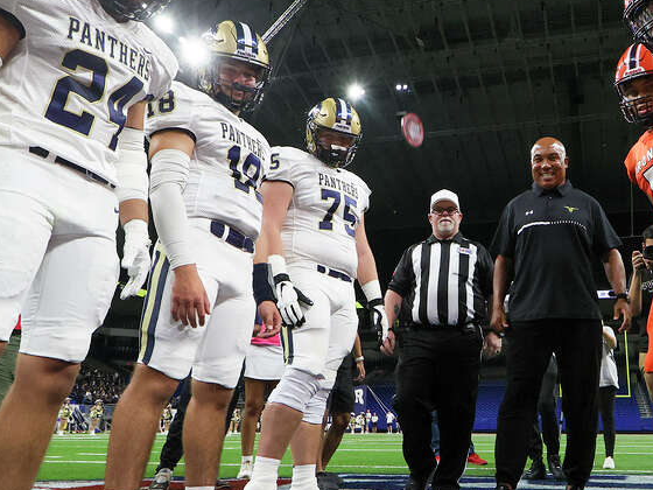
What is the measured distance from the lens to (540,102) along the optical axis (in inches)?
685

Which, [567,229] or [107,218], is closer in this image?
[107,218]

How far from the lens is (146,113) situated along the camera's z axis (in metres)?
2.96

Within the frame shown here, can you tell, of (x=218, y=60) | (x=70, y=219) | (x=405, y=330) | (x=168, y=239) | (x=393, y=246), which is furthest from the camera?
(x=393, y=246)

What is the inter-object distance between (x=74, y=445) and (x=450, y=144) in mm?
12460

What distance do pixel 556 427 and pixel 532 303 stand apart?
3.31 meters

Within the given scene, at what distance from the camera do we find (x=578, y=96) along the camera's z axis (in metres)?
16.3

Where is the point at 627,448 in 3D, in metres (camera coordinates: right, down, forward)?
(5.64, 3.82, 11.68)

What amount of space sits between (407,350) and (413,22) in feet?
37.8

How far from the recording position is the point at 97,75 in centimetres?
243

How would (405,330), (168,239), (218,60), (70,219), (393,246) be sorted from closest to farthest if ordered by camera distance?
(70,219)
(168,239)
(218,60)
(405,330)
(393,246)

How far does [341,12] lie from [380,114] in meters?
3.91

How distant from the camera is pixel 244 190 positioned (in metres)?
3.21

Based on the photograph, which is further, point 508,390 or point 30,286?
point 508,390

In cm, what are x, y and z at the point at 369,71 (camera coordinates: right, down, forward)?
(114, -428, 1654)

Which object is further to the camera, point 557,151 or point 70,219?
point 557,151

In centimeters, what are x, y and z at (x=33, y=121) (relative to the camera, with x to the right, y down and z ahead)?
(-89, -39, 230)

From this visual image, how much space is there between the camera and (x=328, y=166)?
162 inches

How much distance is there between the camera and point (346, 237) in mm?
3974

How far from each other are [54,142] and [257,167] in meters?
1.16

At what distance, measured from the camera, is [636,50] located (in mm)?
3277

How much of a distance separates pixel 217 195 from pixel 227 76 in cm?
67

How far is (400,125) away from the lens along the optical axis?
18.7 metres
